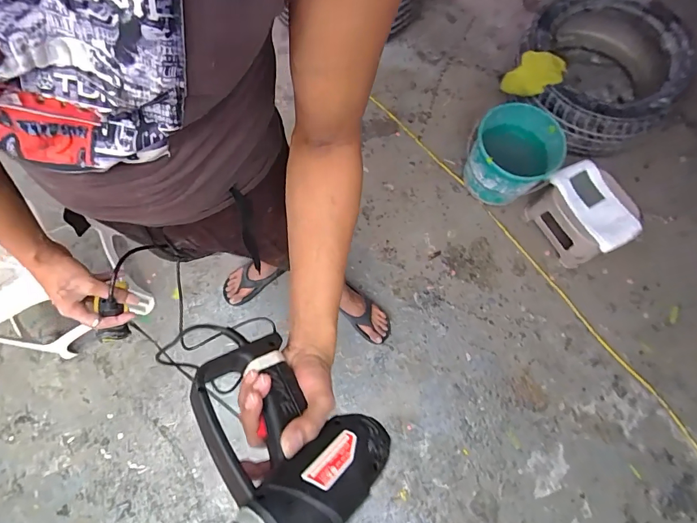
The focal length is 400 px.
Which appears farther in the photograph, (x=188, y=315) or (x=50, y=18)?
(x=188, y=315)

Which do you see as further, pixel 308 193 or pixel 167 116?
pixel 308 193

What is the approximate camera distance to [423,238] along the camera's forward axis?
1.482m

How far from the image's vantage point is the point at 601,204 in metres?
1.423

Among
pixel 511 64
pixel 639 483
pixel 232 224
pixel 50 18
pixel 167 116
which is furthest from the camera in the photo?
pixel 511 64

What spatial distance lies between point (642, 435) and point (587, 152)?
40.03 inches

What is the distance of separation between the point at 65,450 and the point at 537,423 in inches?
60.63

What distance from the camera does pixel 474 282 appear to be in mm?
1413

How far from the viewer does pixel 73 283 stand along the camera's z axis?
1.738 feet

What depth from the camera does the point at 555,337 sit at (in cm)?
135.0

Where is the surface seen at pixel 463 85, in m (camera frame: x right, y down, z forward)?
(0.493, -0.756, 1.697)

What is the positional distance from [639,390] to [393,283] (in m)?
0.856

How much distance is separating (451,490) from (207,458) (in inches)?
30.66

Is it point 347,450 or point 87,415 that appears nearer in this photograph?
point 347,450

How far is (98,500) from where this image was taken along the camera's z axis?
1259 mm

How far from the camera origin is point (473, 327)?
136.1 centimetres

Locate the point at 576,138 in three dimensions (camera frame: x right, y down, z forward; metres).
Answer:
(0.852, -0.461, 1.482)

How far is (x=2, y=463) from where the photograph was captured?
130.7cm

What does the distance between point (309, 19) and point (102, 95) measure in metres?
0.154

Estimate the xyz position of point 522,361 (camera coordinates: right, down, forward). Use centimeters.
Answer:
(58.6, 33.5, 133.5)

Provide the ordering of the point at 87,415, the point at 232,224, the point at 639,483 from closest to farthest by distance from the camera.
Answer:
1. the point at 232,224
2. the point at 639,483
3. the point at 87,415

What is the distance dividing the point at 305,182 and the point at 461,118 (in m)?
1.341

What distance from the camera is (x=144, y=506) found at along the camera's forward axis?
4.112ft
